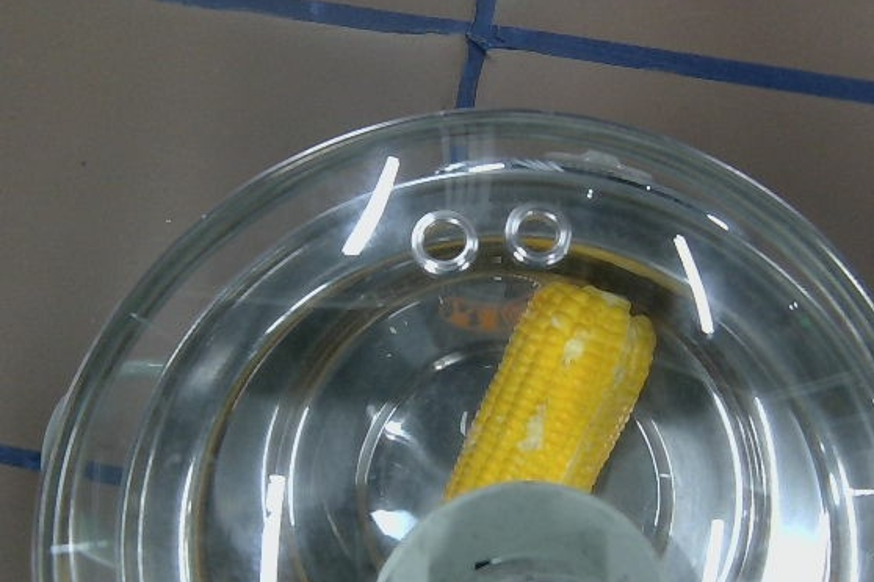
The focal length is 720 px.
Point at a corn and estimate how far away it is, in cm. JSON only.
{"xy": [561, 396], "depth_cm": 24.7}
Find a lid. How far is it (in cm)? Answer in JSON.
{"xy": [265, 418], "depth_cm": 24.7}
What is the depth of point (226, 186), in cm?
34.9
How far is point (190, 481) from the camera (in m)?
0.229
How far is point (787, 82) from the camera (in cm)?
32.5
